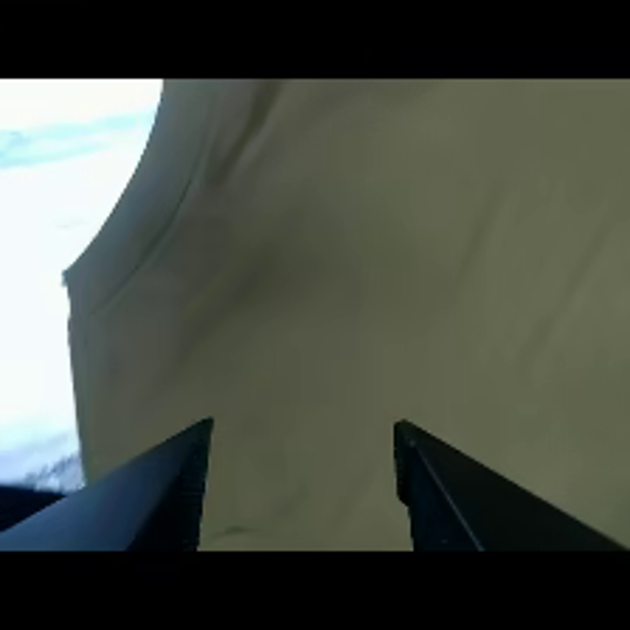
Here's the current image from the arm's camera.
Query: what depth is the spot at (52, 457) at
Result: 345 millimetres
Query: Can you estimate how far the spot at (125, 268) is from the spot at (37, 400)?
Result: 81 millimetres
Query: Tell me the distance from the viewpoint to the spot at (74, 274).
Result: 313 millimetres
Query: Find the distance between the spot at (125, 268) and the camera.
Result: 315 millimetres
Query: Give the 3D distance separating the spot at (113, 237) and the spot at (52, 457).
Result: 120 millimetres
